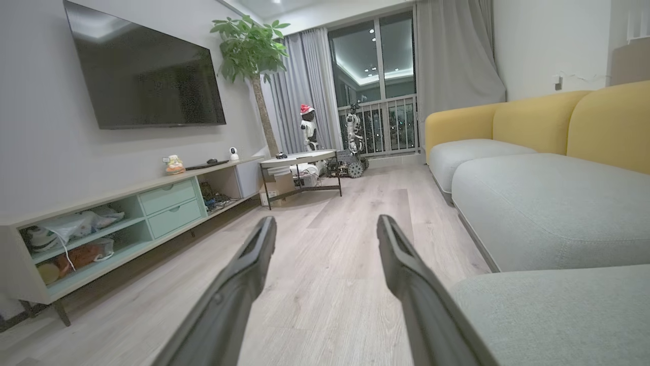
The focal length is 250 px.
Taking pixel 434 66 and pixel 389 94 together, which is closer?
pixel 434 66

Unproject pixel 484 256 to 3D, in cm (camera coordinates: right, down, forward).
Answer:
(66.6, 30.8, 104.6)

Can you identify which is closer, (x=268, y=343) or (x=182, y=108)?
(x=268, y=343)

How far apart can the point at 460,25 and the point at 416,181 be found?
6.910 ft

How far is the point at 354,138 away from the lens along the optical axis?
3.325 meters

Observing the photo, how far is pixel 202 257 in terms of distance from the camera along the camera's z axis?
5.267 ft

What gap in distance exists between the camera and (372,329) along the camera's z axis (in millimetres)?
821

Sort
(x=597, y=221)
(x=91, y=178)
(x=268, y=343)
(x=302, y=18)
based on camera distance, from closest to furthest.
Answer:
(x=597, y=221)
(x=268, y=343)
(x=91, y=178)
(x=302, y=18)

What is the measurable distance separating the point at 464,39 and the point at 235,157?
3023mm

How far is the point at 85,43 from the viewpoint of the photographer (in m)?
1.435

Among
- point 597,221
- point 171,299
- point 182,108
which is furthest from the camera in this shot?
point 182,108

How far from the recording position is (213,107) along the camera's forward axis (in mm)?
2410

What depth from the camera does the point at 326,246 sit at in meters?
1.466

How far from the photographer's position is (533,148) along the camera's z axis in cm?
166.1

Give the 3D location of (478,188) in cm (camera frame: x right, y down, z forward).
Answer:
(67.4, 2.9, 110.9)

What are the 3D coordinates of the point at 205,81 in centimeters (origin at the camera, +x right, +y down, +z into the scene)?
(-110.9, -94.2, 235.6)

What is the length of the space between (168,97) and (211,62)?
72.9 centimetres

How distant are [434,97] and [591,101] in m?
2.247

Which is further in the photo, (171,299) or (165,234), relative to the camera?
(165,234)

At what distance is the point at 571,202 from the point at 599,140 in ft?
2.482

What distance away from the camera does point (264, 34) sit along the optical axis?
2772 mm

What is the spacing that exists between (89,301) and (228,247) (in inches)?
29.41

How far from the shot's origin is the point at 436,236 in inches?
54.06
